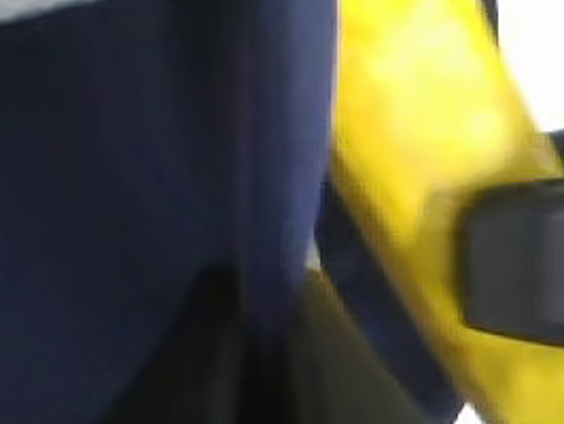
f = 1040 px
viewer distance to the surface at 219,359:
96 mm
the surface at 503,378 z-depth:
149 mm
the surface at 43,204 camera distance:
126 mm
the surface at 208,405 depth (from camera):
88 mm
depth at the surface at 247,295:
109 mm
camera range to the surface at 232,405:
91 mm
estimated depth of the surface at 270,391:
102 mm
